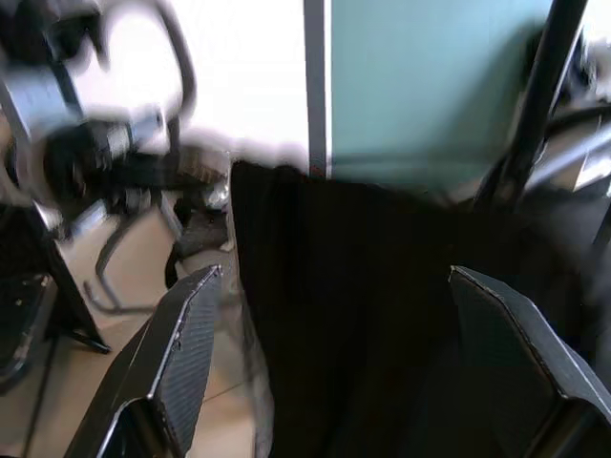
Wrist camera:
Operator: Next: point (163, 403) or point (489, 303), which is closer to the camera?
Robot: Point (163, 403)
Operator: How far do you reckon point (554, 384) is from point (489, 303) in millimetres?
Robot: About 23 mm
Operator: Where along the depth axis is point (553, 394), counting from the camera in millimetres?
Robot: About 67 mm
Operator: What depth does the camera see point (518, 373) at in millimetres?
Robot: About 76 mm
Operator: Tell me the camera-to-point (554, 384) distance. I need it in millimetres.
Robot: About 67 mm
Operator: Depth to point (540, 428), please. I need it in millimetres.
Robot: About 70 mm
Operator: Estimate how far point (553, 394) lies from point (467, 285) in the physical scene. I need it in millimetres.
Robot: About 35 mm
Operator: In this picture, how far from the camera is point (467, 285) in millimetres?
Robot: About 99 mm
